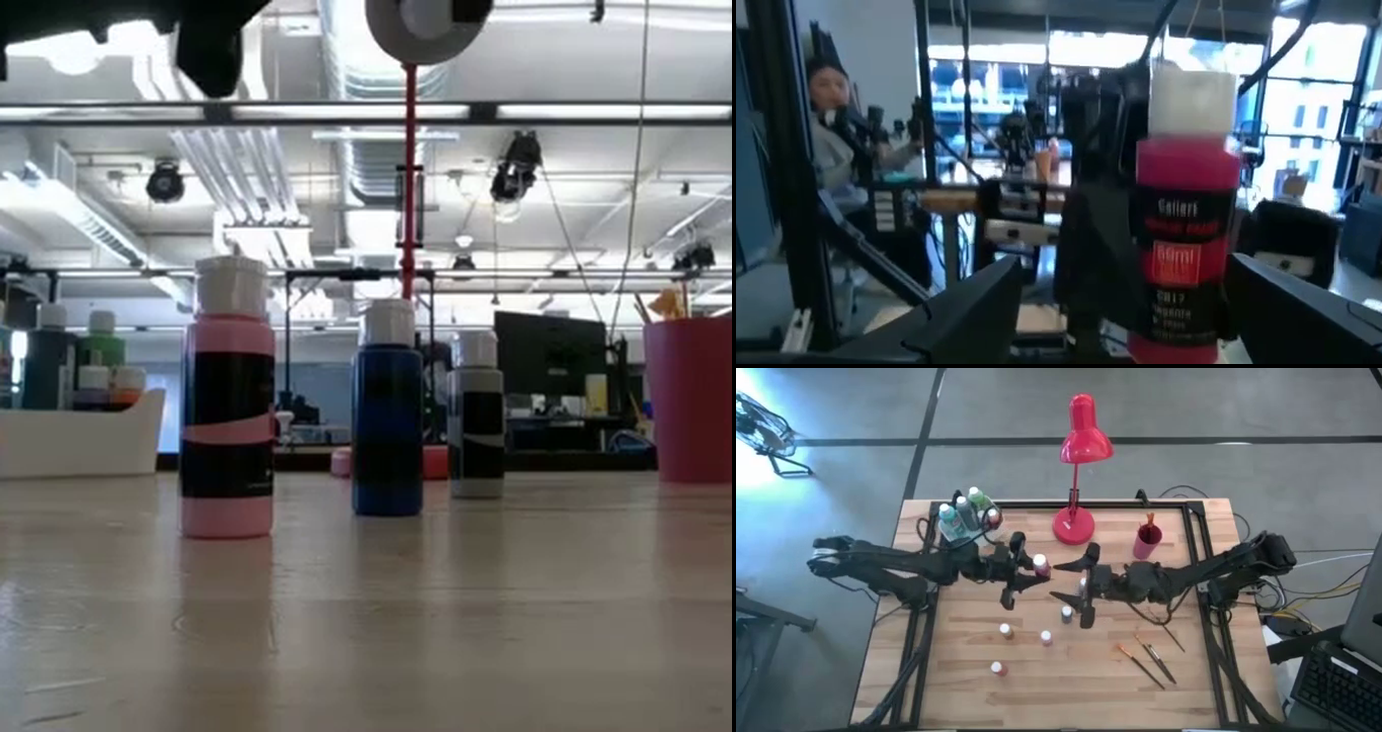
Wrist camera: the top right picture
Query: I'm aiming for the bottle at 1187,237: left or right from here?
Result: right
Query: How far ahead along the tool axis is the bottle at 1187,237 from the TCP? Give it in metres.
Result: 0.013 metres
